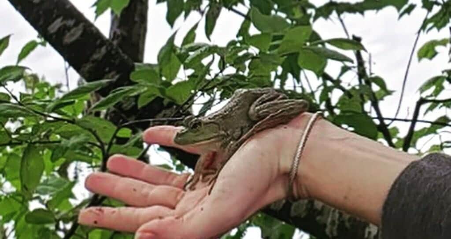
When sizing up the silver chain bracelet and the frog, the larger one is the frog.
